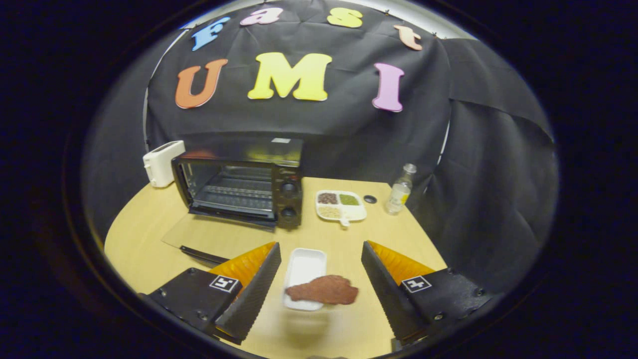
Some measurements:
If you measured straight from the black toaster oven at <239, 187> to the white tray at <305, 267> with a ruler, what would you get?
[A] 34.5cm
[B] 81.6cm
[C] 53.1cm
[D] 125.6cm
[A]
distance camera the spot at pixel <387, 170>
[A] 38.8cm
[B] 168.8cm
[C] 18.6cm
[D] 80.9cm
[D]
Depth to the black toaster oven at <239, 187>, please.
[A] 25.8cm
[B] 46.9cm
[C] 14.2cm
[B]
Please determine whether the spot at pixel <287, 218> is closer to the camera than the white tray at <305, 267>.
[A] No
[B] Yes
[A]
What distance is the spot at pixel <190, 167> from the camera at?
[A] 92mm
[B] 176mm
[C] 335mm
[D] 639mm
[C]
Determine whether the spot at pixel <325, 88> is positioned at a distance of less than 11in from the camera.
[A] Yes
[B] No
[B]
